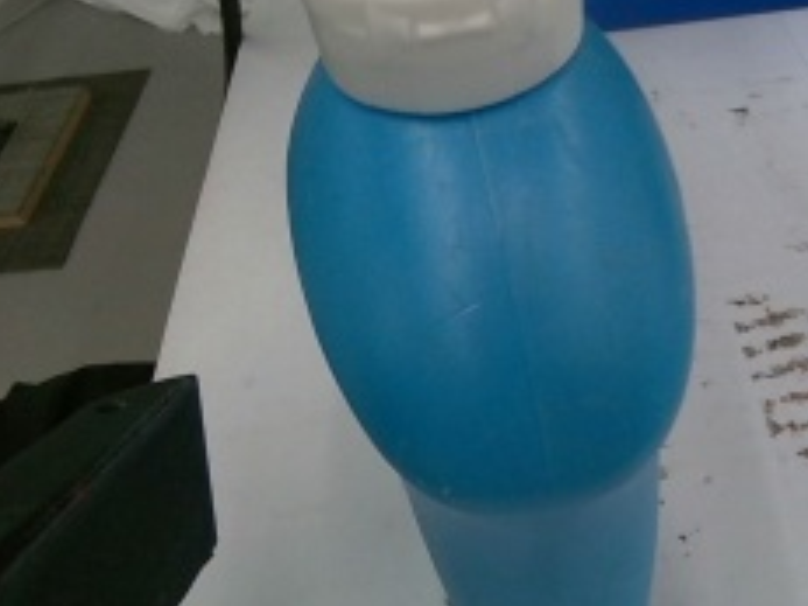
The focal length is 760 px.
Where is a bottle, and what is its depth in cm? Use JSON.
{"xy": [498, 345], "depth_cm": 8.6}
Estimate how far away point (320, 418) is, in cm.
27.5
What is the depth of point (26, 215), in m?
1.401
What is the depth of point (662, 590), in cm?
22.4
